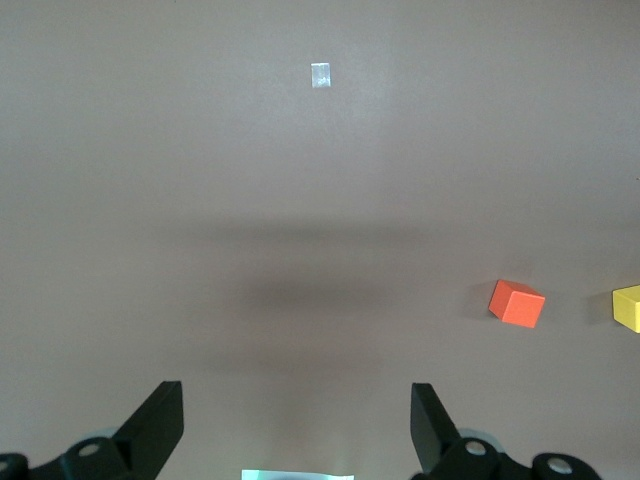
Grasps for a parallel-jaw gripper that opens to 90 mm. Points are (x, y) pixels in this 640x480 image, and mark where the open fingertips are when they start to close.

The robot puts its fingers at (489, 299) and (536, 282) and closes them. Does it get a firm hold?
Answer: Yes

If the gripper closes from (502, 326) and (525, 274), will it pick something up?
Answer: Yes

